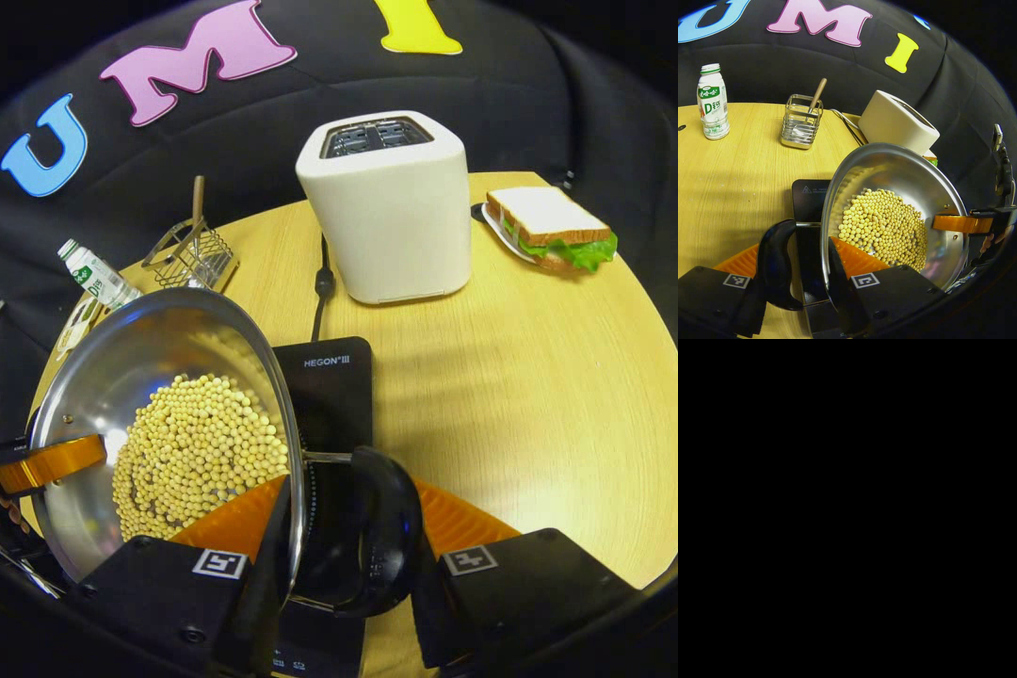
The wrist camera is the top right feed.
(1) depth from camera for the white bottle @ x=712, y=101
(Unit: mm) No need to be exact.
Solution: around 166 millimeters
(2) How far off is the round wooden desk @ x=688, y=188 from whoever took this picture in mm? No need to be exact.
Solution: around 144 millimeters
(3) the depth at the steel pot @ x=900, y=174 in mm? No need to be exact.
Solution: around 256 millimeters
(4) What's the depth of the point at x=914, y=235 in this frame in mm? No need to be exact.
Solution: around 226 millimeters
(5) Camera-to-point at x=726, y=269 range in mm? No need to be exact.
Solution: around 53 millimeters
